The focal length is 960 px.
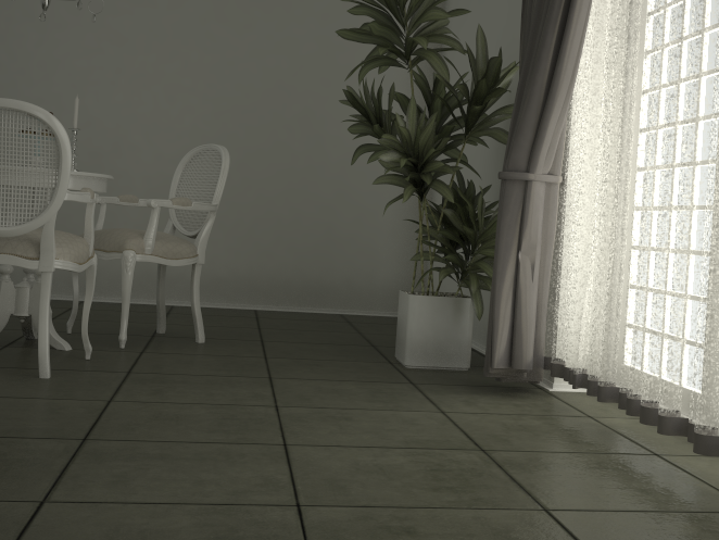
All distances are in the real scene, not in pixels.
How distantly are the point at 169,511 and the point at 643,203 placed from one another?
185 centimetres

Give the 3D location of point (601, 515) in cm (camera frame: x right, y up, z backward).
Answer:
(60, -61, -240)

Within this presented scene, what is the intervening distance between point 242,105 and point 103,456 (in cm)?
462

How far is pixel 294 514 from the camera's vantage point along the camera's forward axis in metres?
2.27

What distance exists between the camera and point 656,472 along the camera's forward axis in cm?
288

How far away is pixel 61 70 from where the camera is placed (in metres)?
6.80

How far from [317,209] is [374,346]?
6.34 feet

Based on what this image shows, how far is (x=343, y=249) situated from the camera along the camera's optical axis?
7130mm

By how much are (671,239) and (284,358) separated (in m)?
2.25

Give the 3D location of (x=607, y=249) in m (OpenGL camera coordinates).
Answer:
(0.92, 0.08, -3.53)

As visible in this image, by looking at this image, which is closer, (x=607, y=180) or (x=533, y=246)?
(x=607, y=180)

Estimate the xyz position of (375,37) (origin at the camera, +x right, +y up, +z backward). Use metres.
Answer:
(0.07, 1.11, -4.53)

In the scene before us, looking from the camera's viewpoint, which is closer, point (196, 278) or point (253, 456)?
point (253, 456)

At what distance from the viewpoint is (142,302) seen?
696 cm

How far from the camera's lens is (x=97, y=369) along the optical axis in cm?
407

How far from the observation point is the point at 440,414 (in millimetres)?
3559

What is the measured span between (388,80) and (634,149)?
12.8 feet

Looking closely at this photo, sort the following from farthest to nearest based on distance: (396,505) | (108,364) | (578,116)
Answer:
(108,364), (578,116), (396,505)

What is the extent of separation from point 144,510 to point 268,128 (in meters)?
5.03

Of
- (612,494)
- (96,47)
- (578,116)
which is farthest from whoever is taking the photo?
(96,47)

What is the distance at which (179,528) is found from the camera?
2.13 meters

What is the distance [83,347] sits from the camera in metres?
4.69

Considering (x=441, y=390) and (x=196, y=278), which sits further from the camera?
(x=196, y=278)
